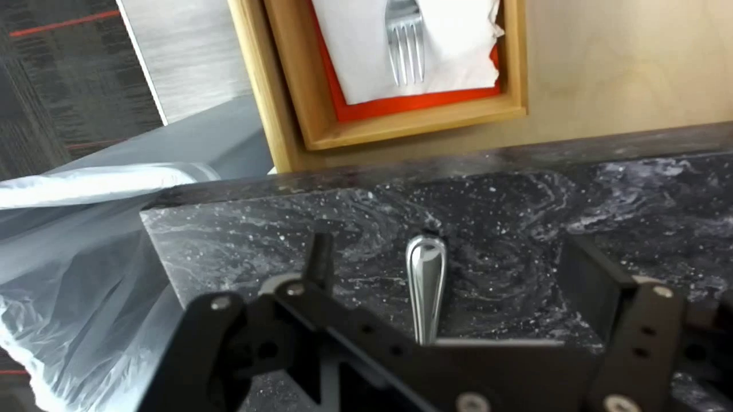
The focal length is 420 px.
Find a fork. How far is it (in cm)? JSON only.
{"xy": [405, 48], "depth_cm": 30.4}
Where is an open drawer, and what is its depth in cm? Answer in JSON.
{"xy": [618, 68], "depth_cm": 30.8}
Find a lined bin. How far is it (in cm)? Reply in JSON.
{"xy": [75, 246], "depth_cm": 64.2}
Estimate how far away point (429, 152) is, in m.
0.318
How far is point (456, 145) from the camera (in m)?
0.318
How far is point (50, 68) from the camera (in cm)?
114.7
